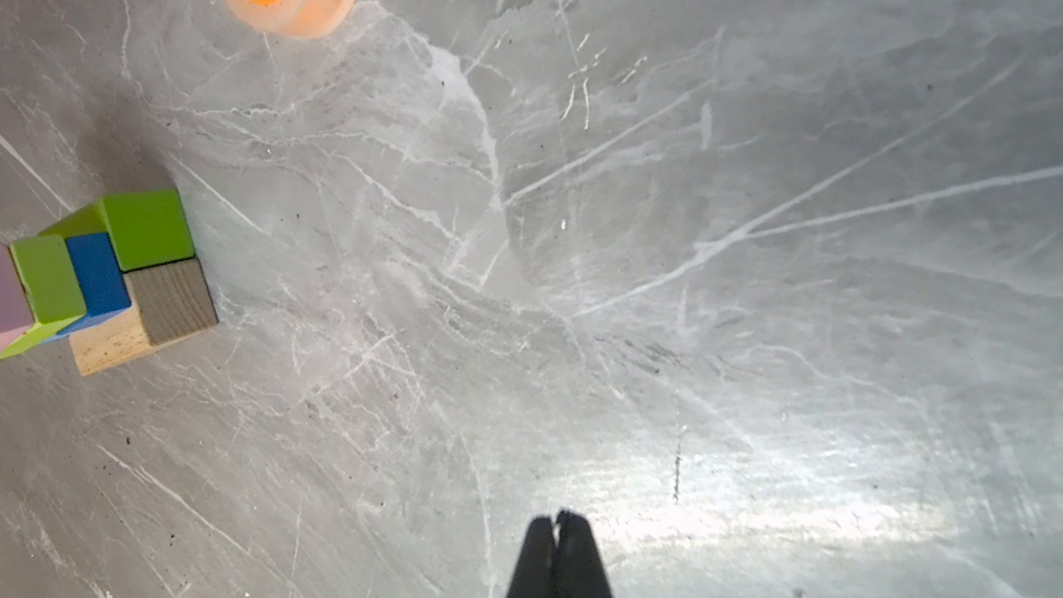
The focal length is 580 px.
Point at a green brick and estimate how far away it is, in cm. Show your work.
Position in the image: (146, 224)
Opposite edges: (109, 196), (124, 271)
Apparent size = √((124 - 109)² + (271 - 196)²) = 76 px
Real size ≈ 2.9 cm
Distance = focal length × real size / apparent size = 580 × 2.9 / 76 = 22.1 cm
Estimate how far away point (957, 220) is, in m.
0.128
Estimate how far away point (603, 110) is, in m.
0.162
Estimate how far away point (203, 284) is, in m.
0.251
